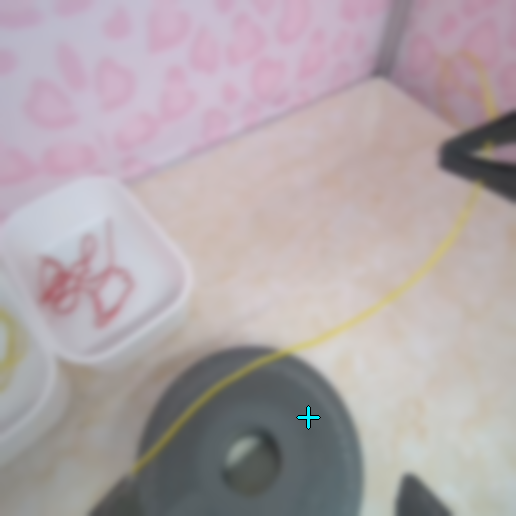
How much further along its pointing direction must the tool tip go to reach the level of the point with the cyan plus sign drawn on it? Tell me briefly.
7.0 inches more.
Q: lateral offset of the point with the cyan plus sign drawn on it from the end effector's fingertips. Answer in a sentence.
That's 1.7 inches right.
